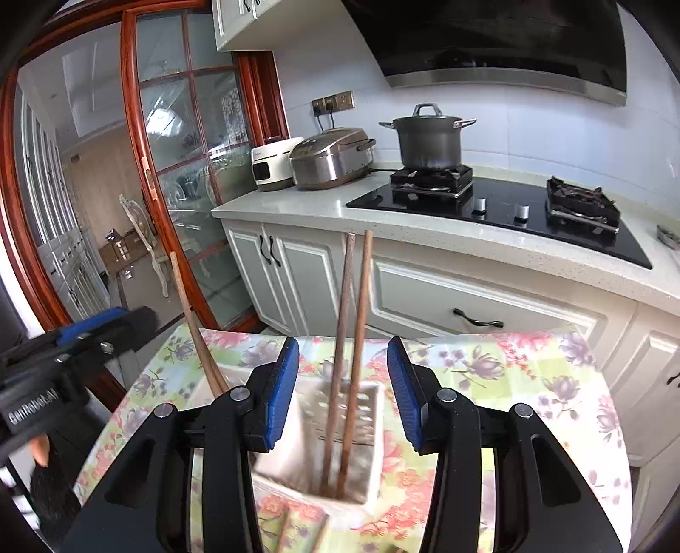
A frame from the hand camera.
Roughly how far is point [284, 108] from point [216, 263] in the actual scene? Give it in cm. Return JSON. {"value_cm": 98.2}
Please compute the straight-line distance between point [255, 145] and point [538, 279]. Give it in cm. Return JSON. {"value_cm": 149.1}
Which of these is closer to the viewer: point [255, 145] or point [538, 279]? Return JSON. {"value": "point [538, 279]"}
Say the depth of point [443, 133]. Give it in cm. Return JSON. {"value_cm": 58.0}
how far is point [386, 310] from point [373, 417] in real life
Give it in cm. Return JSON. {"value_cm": 58.5}
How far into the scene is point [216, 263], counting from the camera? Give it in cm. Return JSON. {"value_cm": 137.9}
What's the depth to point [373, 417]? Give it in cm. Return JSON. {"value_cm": 16.3}
